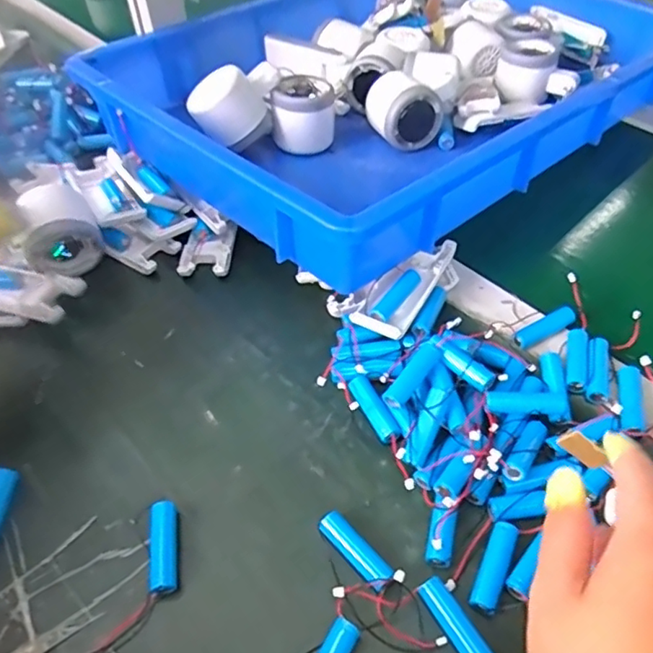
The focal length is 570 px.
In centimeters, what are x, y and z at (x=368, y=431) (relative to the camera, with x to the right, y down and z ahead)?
(2.8, 7.1, 38.5)

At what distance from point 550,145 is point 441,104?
0.116 metres

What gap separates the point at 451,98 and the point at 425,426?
1.142 feet

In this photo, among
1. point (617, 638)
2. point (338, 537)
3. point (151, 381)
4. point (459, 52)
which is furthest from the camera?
point (459, 52)

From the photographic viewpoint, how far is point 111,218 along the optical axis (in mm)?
486

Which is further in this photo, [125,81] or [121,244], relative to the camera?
[125,81]

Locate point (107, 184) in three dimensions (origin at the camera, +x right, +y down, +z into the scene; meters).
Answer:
(-0.196, -0.127, 0.524)

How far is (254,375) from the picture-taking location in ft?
1.363

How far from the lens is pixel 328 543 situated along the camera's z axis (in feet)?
1.097

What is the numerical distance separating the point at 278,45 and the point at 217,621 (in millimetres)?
552

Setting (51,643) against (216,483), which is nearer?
(51,643)

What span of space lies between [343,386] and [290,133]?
25.1 centimetres

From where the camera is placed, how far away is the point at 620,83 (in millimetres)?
487

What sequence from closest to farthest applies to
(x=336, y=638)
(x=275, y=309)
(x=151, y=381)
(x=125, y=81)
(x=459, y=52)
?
(x=336, y=638), (x=151, y=381), (x=275, y=309), (x=125, y=81), (x=459, y=52)

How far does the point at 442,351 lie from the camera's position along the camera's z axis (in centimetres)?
38.2

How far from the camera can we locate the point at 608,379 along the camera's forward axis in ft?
1.287

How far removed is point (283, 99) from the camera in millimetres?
520

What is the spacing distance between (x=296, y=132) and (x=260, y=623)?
15.72 inches

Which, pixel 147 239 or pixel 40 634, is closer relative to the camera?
pixel 40 634

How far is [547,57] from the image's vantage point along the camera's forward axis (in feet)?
1.917

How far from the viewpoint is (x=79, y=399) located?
1.368ft

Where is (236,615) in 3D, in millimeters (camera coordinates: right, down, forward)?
(-50, 159, 314)

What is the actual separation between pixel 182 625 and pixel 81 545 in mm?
80
